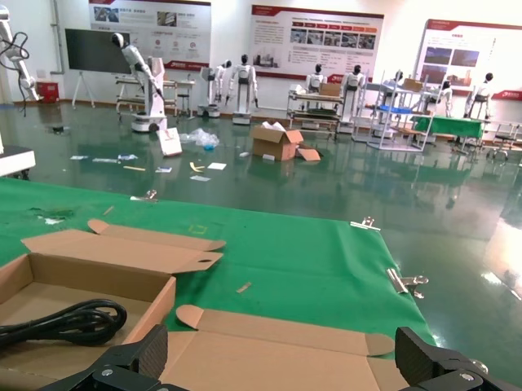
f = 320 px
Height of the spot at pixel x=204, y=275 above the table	0.0 cm
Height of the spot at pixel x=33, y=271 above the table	2.4 cm
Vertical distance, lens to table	34.5 cm
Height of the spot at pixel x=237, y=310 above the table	0.0 cm
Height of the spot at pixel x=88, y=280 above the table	2.4 cm
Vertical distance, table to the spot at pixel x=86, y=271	3.7 cm
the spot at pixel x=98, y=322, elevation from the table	3.3 cm
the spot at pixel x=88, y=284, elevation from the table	1.6 cm
